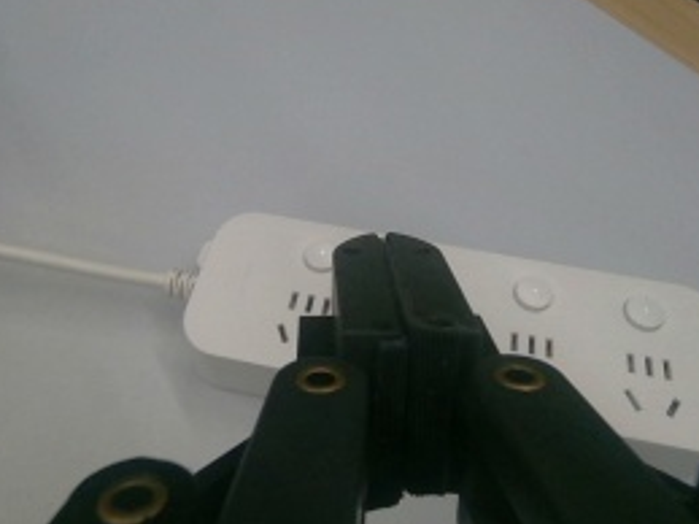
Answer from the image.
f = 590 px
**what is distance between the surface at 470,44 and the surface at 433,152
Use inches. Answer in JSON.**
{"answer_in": 4.0}

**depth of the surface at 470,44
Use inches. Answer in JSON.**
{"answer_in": 14.8}

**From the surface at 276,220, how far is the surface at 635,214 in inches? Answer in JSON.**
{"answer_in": 7.2}

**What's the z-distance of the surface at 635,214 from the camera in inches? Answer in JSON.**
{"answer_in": 11.9}

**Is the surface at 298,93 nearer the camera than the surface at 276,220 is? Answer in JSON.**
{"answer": false}

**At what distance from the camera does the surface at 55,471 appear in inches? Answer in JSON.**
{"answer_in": 8.5}

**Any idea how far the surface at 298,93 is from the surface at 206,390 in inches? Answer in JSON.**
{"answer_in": 7.3}

